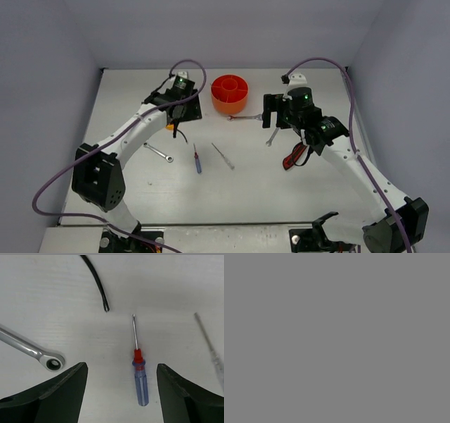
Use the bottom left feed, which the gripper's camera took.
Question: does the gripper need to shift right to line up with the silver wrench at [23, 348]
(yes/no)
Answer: No

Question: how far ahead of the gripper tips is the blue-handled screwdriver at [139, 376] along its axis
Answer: Approximately 3.7 centimetres.

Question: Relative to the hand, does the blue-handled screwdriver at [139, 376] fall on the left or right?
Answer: Right.

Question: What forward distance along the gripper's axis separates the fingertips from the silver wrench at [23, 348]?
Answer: About 4.9 centimetres along the axis.

